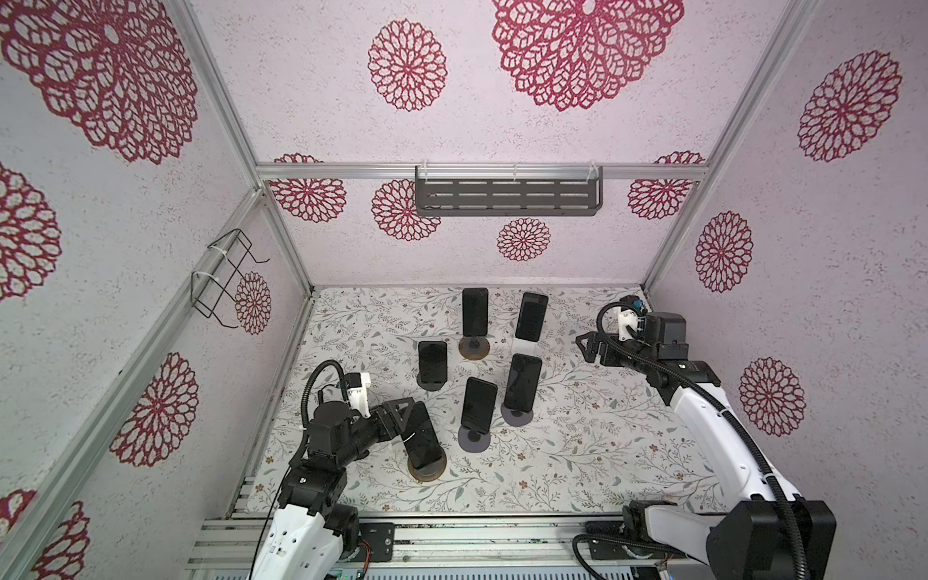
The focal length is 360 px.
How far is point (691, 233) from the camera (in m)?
1.07
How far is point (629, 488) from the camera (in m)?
0.83
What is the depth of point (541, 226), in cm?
111.8
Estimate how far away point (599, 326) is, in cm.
66.4
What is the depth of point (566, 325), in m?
1.14
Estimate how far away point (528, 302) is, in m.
1.21
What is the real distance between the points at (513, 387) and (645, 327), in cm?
33.8
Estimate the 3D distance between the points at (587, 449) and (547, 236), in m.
0.64
